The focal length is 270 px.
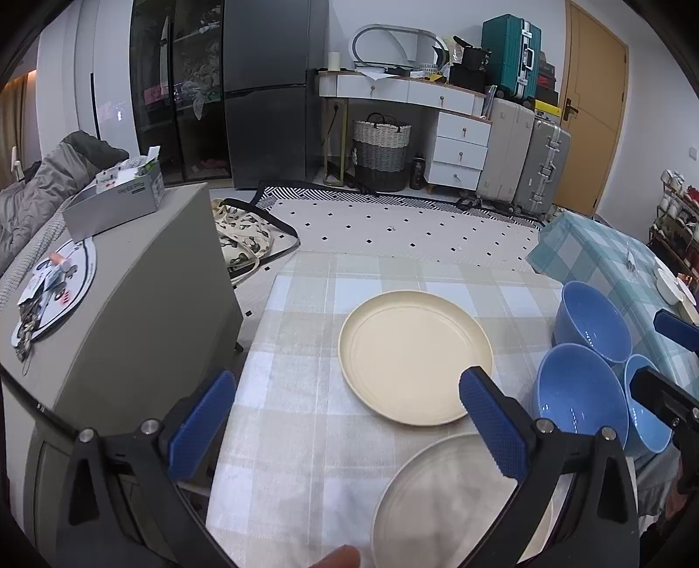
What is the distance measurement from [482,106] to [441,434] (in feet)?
5.531

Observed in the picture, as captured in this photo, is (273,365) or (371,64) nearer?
(273,365)

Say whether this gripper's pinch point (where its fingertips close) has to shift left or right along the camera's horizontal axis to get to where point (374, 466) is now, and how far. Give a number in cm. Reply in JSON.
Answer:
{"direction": "right", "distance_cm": 2.8}

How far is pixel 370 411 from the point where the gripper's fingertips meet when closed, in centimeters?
17.7

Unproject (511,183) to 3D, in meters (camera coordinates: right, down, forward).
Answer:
(1.079, -0.699, 1.428)

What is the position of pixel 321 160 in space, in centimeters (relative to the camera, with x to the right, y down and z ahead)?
(-18.0, -89.0, 169.9)

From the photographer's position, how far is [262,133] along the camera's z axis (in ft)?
4.307

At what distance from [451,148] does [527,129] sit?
548 millimetres

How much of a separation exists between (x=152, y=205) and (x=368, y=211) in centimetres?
115.7

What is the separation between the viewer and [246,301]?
2.816ft

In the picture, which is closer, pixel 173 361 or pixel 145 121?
pixel 173 361

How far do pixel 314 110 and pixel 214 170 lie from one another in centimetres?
78.6

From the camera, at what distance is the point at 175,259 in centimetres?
33.5

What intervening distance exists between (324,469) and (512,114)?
71.22 inches

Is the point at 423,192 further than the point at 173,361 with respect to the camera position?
Yes

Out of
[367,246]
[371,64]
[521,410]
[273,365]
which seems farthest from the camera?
[371,64]

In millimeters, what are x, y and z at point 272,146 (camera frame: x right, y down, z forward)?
(-440, -840, 1371)

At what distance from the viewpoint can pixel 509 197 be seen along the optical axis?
1498 millimetres

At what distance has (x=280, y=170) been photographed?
4.855 feet

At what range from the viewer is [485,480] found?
0.202 meters

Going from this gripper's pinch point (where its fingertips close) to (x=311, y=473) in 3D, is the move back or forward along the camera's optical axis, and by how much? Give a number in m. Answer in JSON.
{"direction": "forward", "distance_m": 0.089}

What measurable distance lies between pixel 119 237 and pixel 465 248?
125.4 centimetres

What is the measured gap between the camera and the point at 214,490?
19.0 cm

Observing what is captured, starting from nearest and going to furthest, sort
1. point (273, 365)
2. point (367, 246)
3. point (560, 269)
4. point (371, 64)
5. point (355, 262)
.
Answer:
point (273, 365) < point (355, 262) < point (560, 269) < point (367, 246) < point (371, 64)

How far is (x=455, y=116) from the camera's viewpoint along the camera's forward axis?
120.7cm

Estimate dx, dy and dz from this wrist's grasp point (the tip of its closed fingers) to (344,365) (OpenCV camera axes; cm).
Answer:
(-0.3, 5.4, 17.2)

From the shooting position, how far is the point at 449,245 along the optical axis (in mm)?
1169
